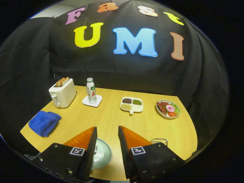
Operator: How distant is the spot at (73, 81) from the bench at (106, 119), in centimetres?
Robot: Looks like 60.4 centimetres.
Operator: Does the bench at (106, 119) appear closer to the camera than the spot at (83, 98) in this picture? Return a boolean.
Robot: True
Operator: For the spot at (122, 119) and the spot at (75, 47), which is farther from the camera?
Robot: The spot at (75, 47) is more distant.
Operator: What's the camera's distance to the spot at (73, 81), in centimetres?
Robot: Looks like 74.5 centimetres.
